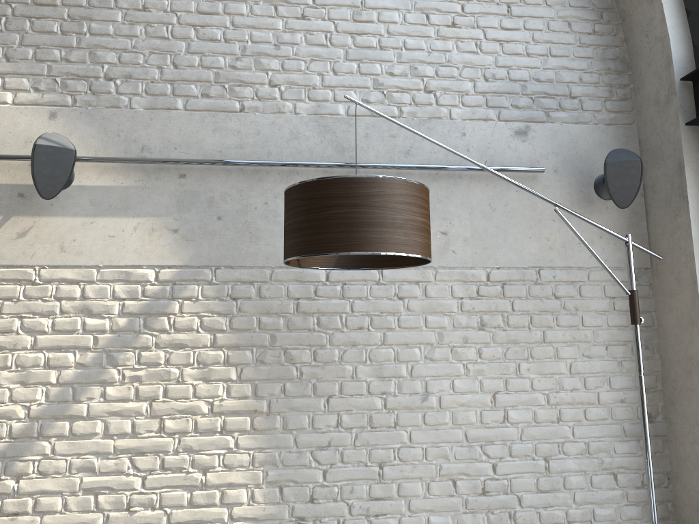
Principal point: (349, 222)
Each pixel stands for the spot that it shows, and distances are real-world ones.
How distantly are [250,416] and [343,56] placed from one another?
6.15 feet

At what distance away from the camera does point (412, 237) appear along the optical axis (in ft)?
6.86

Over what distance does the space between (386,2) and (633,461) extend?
8.81 feet

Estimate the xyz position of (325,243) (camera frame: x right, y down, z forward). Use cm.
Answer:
(-8, 7, 204)

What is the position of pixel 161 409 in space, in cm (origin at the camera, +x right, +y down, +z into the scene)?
(-86, 86, 278)

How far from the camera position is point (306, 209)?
2098mm

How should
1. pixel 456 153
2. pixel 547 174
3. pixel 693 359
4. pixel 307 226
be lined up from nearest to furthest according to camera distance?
pixel 307 226 → pixel 456 153 → pixel 693 359 → pixel 547 174

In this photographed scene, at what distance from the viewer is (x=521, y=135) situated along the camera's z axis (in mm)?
3235

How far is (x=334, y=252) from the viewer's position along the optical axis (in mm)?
2018

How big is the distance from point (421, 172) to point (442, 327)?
793 millimetres

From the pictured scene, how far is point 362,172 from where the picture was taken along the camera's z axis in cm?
309

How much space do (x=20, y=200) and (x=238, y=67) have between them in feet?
4.04

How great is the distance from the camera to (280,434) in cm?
283

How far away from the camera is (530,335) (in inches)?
120

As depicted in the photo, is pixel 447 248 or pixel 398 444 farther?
pixel 447 248

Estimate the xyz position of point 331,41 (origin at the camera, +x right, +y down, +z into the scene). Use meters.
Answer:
(-0.10, -0.96, 3.20)

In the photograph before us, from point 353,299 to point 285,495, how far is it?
955 mm

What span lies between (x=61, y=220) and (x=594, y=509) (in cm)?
292

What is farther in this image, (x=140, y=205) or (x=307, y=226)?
(x=140, y=205)

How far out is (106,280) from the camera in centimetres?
285

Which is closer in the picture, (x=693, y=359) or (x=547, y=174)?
(x=693, y=359)

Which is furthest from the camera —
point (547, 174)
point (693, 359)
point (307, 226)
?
point (547, 174)

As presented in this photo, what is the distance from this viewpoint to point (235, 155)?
3.03m
